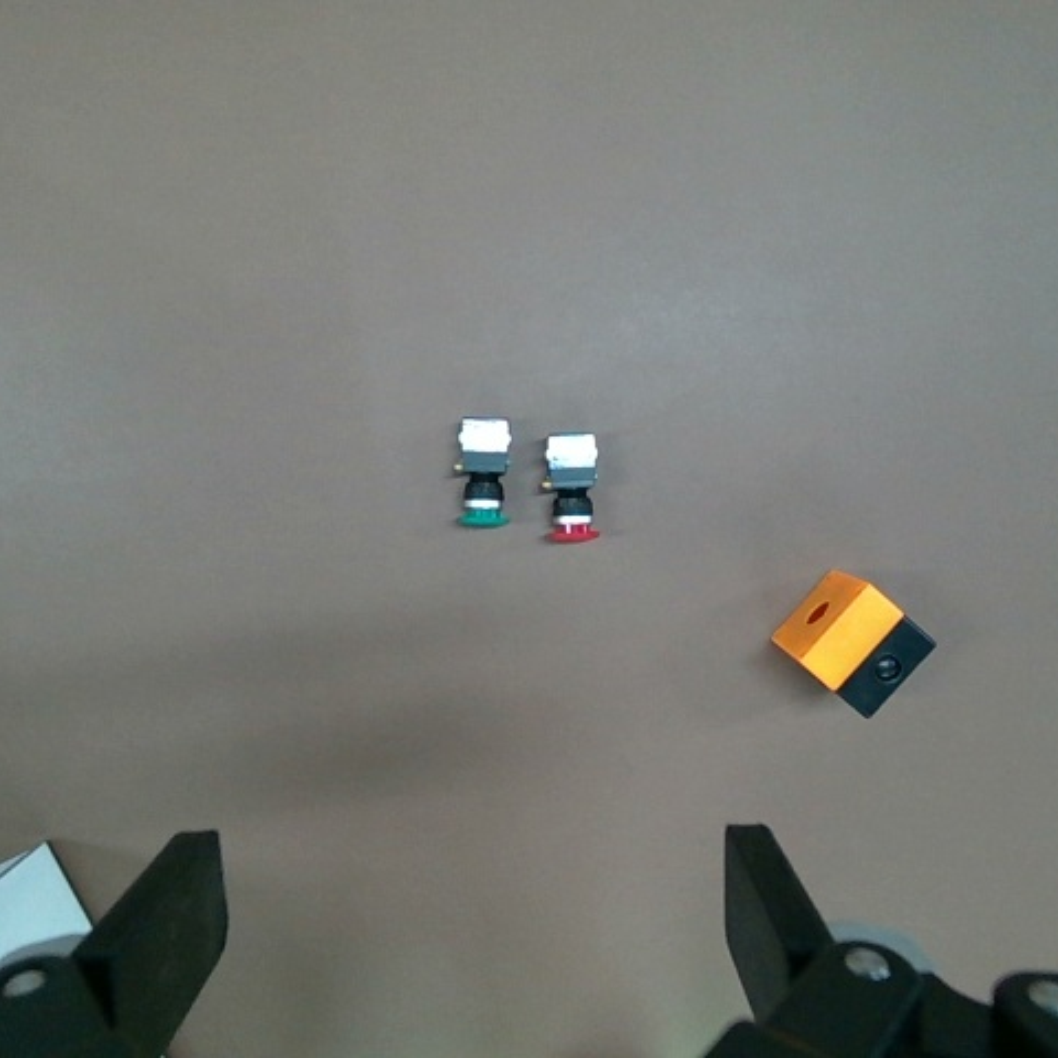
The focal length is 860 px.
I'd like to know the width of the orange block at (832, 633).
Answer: 6.8 centimetres
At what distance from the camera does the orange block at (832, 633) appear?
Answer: 57.8 centimetres
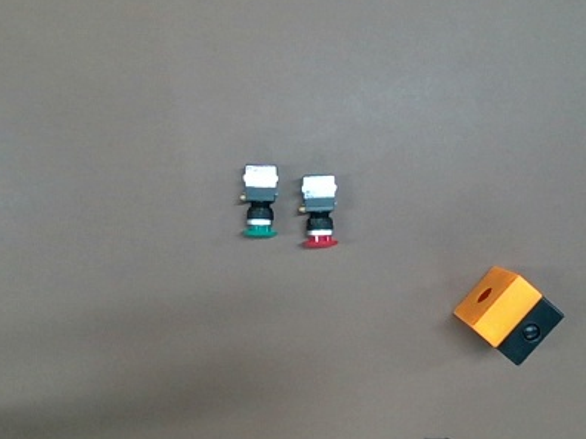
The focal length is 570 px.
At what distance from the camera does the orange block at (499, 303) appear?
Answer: 57.7 centimetres
